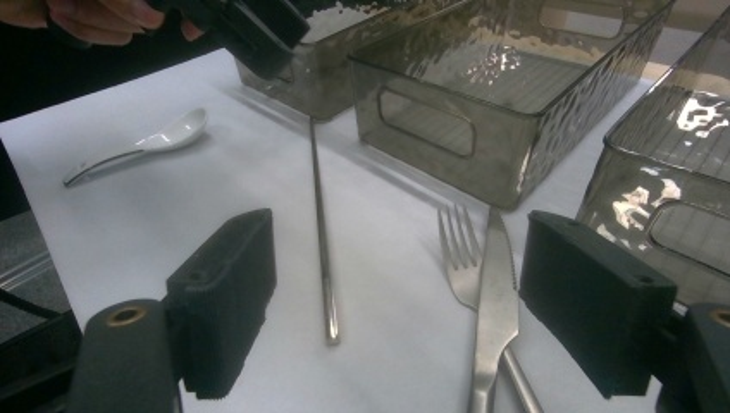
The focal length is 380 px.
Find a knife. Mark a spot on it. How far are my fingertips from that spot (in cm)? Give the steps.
Where the fingertips would meet: pixel (393, 235), depth ~ 11.2 cm
Knife: pixel (498, 317), depth ~ 19.8 cm
Ahead = object depth - fingertip depth = 19.8 - 11.2 = 8.6 cm
Right of the fingertips ~ 6.2 cm
Down from the fingertips ~ 5.0 cm
Straight-line distance = sqrt(ahead**2 + right**2 + down**2) = sqrt(8.6**2 + 6.2**2 + 5.0**2) = 11.7 cm
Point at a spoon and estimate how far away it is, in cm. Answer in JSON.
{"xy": [181, 133], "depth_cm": 37.0}
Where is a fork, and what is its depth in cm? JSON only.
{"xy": [462, 253], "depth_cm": 23.6}
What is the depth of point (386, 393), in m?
0.181
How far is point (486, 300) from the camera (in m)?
0.206
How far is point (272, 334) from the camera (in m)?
0.208
